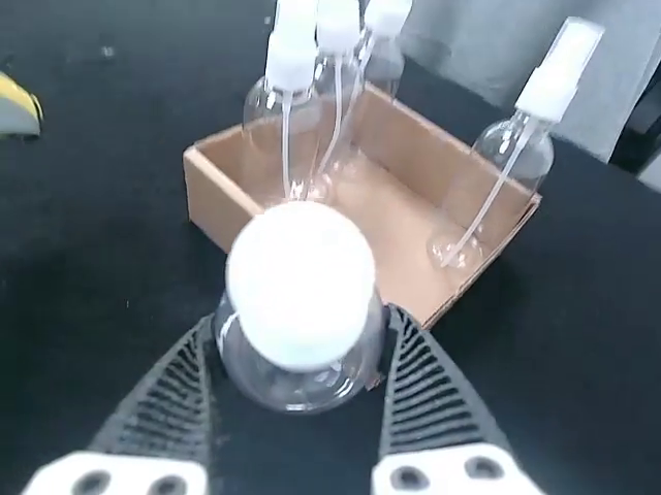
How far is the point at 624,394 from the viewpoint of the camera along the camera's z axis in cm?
25.8

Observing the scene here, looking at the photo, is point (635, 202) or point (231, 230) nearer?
point (231, 230)

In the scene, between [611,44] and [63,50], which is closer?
[63,50]

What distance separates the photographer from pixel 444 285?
0.286m

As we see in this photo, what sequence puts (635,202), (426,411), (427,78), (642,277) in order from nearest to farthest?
(426,411) < (642,277) < (635,202) < (427,78)

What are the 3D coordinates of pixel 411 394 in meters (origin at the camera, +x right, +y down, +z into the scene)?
(0.017, 0.031, 0.094)

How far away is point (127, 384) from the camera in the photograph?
21.5cm

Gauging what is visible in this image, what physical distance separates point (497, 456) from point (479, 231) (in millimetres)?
217

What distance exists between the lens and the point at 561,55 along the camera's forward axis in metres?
0.212

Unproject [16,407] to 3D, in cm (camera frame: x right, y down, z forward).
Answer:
(-13.2, 7.1, 20.0)

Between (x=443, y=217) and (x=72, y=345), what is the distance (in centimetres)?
21.9

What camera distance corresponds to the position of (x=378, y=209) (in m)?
0.315

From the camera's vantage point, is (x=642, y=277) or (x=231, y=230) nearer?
(x=231, y=230)

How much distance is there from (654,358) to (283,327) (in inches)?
10.93

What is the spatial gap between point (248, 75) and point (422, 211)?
0.576ft

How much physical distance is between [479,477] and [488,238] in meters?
0.222

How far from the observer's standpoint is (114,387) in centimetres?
21.3

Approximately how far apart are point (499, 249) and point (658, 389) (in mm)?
126

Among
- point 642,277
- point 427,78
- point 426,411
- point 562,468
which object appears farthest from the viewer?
point 427,78

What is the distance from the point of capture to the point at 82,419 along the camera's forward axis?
0.203 metres

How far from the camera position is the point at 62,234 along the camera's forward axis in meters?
0.255

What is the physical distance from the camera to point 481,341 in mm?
263

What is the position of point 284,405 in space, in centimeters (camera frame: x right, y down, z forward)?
(-0.9, 3.9, 11.1)
